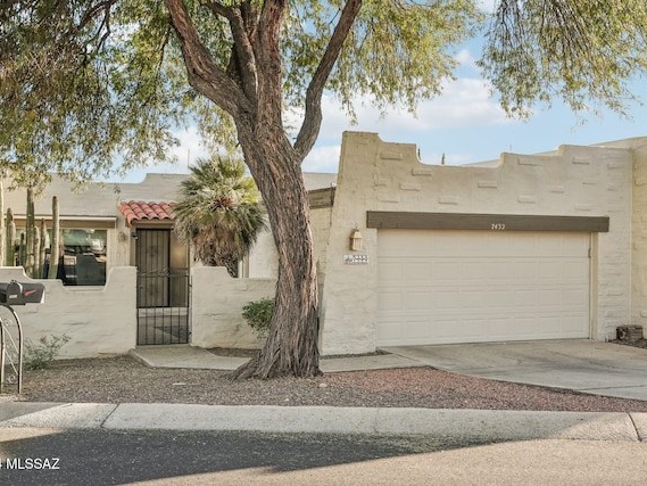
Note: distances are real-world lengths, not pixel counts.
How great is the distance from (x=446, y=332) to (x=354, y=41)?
5528 mm

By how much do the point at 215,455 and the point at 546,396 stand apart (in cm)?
433

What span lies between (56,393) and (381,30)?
8.39m

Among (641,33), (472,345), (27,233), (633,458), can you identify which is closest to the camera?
(633,458)

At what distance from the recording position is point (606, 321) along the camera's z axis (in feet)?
49.1

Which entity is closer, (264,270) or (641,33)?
(641,33)

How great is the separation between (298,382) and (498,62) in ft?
22.7

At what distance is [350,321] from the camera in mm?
13125

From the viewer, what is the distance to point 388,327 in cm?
1366

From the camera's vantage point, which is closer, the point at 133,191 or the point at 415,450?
the point at 415,450

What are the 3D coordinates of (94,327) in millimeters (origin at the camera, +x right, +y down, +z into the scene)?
(-3815, 1405, 12932)

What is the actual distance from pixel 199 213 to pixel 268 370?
782 centimetres

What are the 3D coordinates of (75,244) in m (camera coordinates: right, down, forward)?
(-6.78, 0.03, 21.18)

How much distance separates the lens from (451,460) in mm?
6503

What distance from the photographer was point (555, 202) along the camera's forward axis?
1473cm

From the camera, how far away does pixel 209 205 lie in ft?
56.3

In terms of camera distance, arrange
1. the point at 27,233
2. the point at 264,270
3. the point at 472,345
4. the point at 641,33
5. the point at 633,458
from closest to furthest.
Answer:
the point at 633,458, the point at 641,33, the point at 472,345, the point at 27,233, the point at 264,270

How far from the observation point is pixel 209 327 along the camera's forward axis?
13751 millimetres

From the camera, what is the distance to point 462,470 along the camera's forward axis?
6.20m

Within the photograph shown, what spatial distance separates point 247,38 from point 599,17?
208 inches

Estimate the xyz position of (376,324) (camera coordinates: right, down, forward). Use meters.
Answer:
(0.93, 1.42, 13.47)

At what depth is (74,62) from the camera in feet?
40.1

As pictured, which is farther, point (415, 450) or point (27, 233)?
point (27, 233)
